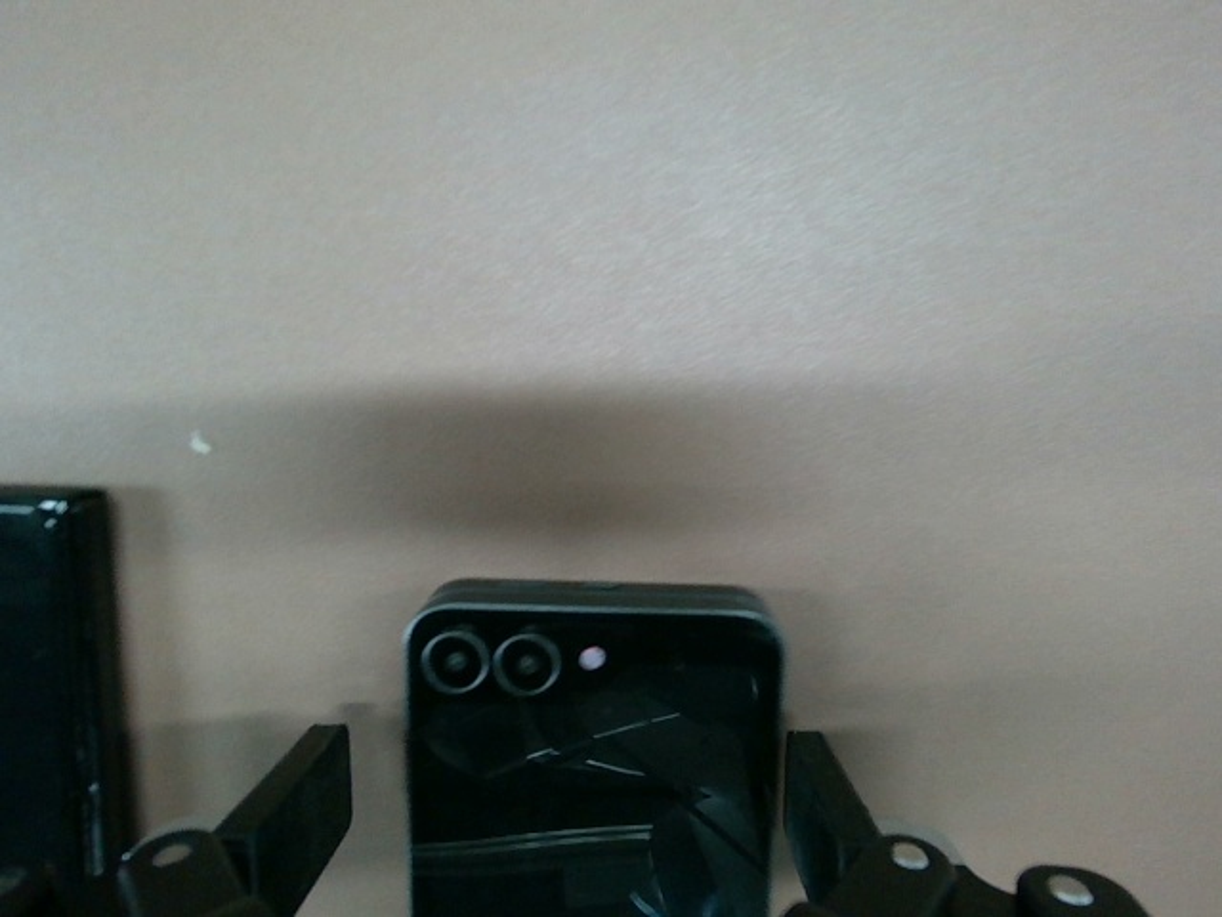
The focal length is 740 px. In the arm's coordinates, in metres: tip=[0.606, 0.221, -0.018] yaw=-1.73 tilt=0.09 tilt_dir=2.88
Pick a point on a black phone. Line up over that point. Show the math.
Black phone: pixel (594, 755)
Spot straight below the gripper: (570, 746)
Error right in the picture: about 0.007 m
Error up in the picture: about 0.011 m
Picture right, in the arm's axes = (cos(yaw), sin(yaw)) = (cos(-1.73), sin(-1.73)) = (-0.159, -0.987)
Picture up, in the arm's axes = (-sin(yaw), cos(yaw)) = (0.987, -0.159)
Move = error right * picture right + error up * picture up = 0.007 * (-0.159, -0.987) + 0.011 * (0.987, -0.159) = (0.010, -0.009) m
New position = tip + move = (0.606, 0.221) + (0.010, -0.009) = (0.616, 0.212) m
Length of the move = sqrt(0.010^2 + (-0.009)^2) = 0.013 m
Lined up already (within 0.02 m)? 0.013 < 0.02, so yes
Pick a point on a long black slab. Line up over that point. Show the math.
Long black slab: pixel (48, 688)
Spot straight below the gripper: (570, 746)
Error right in the picture: about -0.098 m
Error up in the picture: about 0.025 m
Picture right, in the arm's axes = (cos(yaw), sin(yaw)) = (cos(-1.73), sin(-1.73)) = (-0.159, -0.987)
Picture up, in the arm's axes = (-sin(yaw), cos(yaw)) = (0.987, -0.159)
Move = error right * picture right + error up * picture up = -0.098 * (-0.159, -0.987) + 0.025 * (0.987, -0.159) = (0.040, 0.093) m
New position = tip + move = (0.606, 0.221) + (0.040, 0.093) = (0.646, 0.314) m
Length of the move = sqrt(0.040^2 + 0.093^2) = 0.101 m
Lined up already (within 0.02 m)? 0.101 >= 0.02, so no
